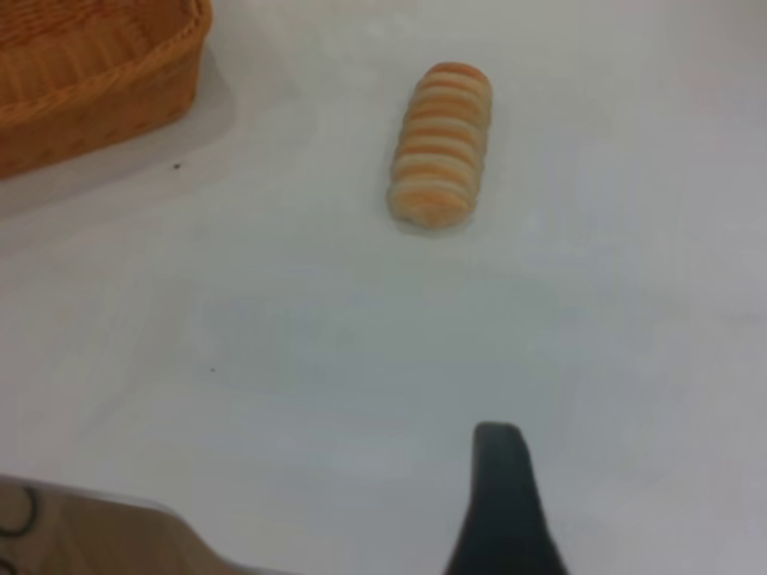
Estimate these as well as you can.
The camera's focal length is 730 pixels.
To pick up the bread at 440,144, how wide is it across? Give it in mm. The bread at 440,144: about 62 mm.
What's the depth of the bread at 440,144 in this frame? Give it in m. It's about 0.502 m away.
